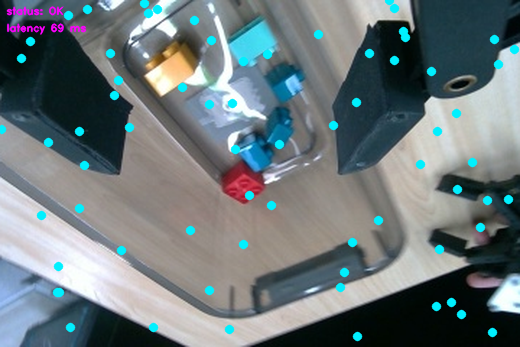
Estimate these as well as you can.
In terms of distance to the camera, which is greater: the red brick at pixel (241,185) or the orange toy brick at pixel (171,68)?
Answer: The red brick
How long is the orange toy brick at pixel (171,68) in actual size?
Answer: 3.9 cm
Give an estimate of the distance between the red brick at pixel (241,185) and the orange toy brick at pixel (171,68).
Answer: 12.8 cm
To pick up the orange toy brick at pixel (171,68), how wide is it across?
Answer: 2.7 cm
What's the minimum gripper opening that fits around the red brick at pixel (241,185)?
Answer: 3.7 cm
